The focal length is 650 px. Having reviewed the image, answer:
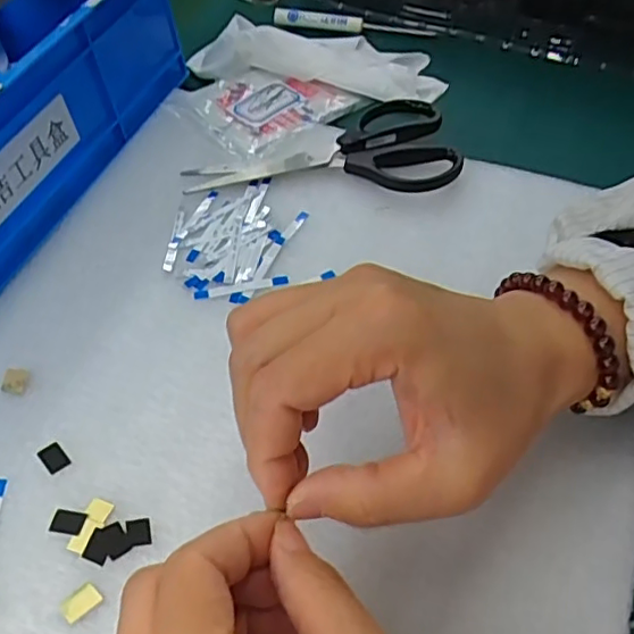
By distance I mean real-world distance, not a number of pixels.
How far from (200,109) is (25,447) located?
24.3cm

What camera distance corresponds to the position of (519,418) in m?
0.22

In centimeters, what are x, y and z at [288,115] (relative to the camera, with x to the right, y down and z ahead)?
(-2.0, -13.3, 43.7)

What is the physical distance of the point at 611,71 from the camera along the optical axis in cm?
47.0

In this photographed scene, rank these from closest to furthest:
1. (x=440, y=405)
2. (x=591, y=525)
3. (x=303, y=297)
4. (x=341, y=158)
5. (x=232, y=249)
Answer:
(x=440, y=405) < (x=303, y=297) < (x=591, y=525) < (x=232, y=249) < (x=341, y=158)

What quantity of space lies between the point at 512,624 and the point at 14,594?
0.20 meters

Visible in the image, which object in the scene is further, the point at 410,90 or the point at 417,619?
the point at 410,90

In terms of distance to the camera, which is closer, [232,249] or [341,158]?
[232,249]

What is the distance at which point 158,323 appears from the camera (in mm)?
338

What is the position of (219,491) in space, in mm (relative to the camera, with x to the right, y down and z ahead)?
(-43, 77, 280)

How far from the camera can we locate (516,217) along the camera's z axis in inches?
14.78

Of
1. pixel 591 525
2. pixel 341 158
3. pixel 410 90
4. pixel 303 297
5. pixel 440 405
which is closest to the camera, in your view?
pixel 440 405

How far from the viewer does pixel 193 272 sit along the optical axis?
13.89 inches

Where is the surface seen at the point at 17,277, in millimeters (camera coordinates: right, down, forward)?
(-165, -21, 353)

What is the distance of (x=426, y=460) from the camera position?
209mm

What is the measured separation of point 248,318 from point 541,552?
156 mm

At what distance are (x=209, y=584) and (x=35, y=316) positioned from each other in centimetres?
21.2

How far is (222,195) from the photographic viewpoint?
0.39 m

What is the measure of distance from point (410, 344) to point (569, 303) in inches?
3.37

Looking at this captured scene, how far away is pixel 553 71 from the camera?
0.49 meters

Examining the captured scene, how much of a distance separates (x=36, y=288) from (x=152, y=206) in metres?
0.08

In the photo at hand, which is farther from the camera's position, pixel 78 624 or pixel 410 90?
pixel 410 90

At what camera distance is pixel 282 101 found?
17.53 inches
